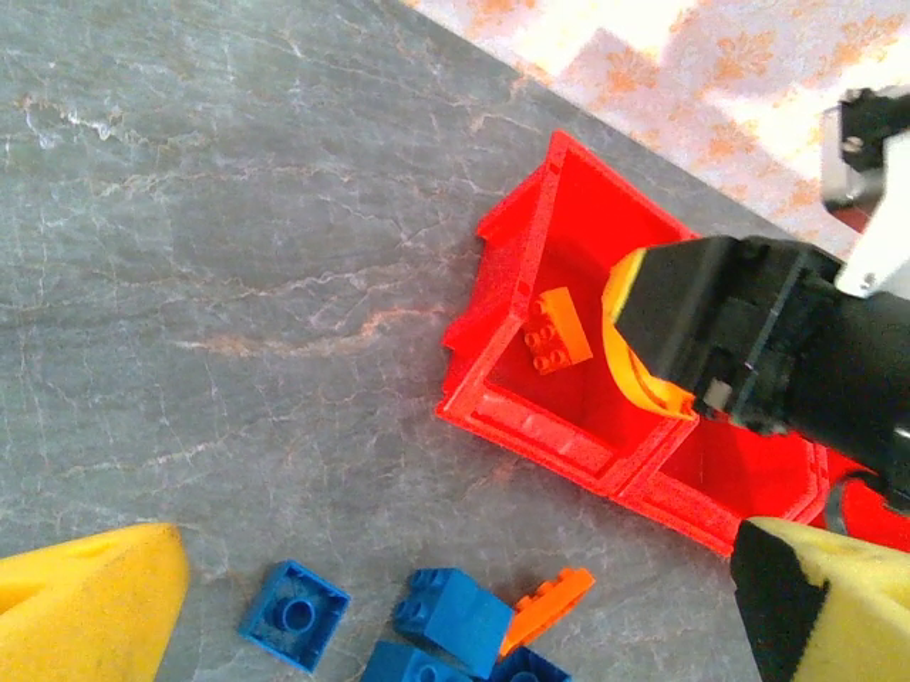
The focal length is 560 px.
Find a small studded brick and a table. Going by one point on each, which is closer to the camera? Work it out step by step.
Small studded brick: pixel (558, 331), depth ≈ 34.0 cm
Table: pixel (384, 498), depth ≈ 28.3 cm
Comparison: 28.3 < 34.0
Closer: table
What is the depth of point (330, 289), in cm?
30.8
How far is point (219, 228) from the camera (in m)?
0.288
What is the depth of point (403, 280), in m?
0.336
